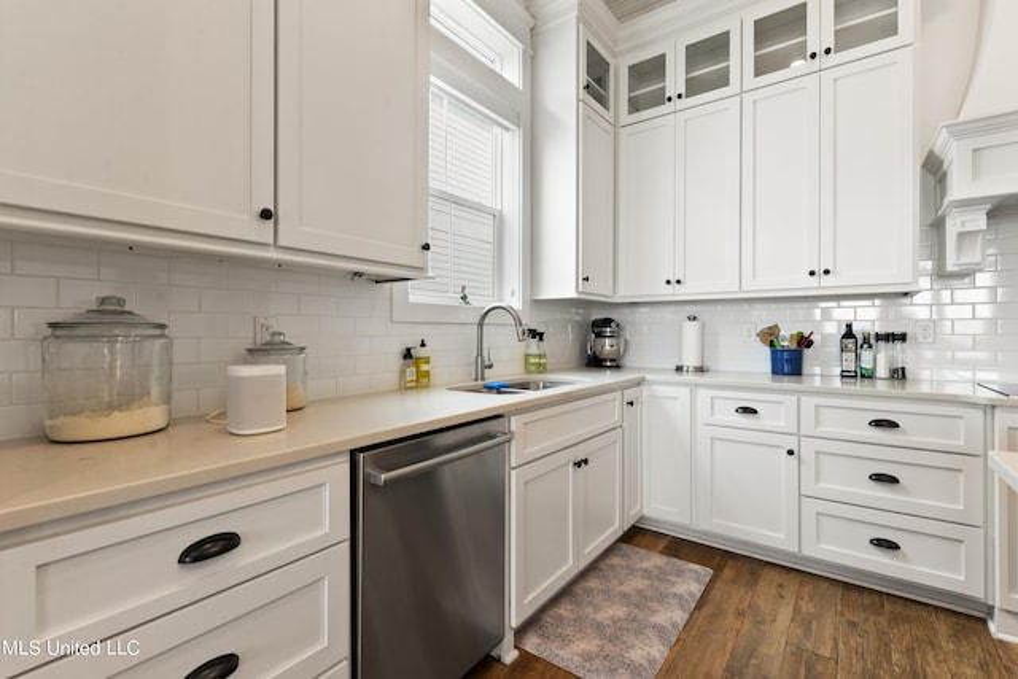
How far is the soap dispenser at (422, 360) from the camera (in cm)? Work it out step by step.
Opposite edges: (421, 339), (425, 387)
Actual size ≈ 21.5 cm
Size in pixels = √((425 - 421)² + (387 - 339)²) = 48 px
Focal length ≈ 470 px
Depth = focal length · actual size / size in pixels = 470 · 21.5 / 48 = 210.5 cm
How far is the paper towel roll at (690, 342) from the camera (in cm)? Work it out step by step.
Opposite edges: (692, 314), (692, 371)
Actual size ≈ 34.9 cm
Size in pixels = 371 - 314 = 57 px
Depth = focal length · actual size / size in pixels = 470 · 34.9 / 57 = 287.8 cm
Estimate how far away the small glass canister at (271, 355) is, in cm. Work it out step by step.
Opposite edges: (253, 345), (305, 406)
Actual size ≈ 25.4 cm
Size in pixels = √((305 - 253)² + (406 - 345)²) = 80 px
Depth = focal length · actual size / size in pixels = 470 · 25.4 / 80 = 149.2 cm
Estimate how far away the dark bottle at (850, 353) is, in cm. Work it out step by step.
Opposite edges: (849, 322), (848, 378)
Actual size ≈ 30.0 cm
Size in pixels = √((849 - 848)² + (378 - 322)²) = 56 px
Depth = focal length · actual size / size in pixels = 470 · 30.0 / 56 = 251.8 cm
